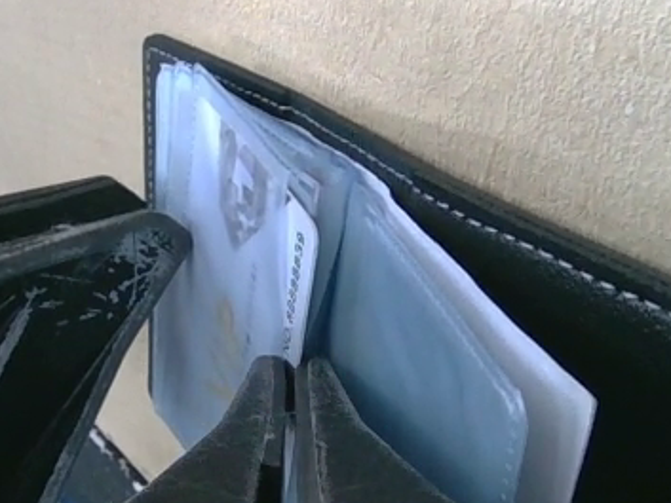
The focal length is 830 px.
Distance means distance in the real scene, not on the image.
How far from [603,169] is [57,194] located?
0.404 ft

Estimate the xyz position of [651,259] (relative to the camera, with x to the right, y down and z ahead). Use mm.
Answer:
(39, 1, 105)

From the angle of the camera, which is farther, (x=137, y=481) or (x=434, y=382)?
(x=137, y=481)

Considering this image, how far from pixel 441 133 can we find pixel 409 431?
0.05m

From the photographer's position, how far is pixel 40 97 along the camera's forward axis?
0.27 meters

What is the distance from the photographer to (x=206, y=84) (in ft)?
0.54

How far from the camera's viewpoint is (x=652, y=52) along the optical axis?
3.86 inches

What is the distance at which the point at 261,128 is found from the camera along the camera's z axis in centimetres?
15.1

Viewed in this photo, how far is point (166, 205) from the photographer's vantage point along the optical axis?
0.612 ft

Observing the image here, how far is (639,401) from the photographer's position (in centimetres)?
10.5

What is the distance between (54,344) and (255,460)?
0.09m

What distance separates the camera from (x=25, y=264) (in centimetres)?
15.5

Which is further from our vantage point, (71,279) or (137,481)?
(137,481)

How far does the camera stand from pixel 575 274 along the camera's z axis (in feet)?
0.36

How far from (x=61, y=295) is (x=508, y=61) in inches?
3.81

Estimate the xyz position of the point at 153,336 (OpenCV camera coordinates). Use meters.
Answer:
(-0.047, 0.022, 0.208)

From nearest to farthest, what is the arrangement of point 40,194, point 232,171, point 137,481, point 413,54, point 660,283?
point 660,283
point 413,54
point 232,171
point 40,194
point 137,481

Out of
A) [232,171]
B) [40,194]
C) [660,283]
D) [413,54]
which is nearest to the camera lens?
[660,283]

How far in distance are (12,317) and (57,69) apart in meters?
0.12

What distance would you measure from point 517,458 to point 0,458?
0.347 feet

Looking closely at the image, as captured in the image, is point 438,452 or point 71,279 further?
point 71,279

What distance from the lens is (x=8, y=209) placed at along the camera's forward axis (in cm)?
17.8

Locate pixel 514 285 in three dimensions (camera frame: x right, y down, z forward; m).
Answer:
(0.025, 0.005, 0.119)
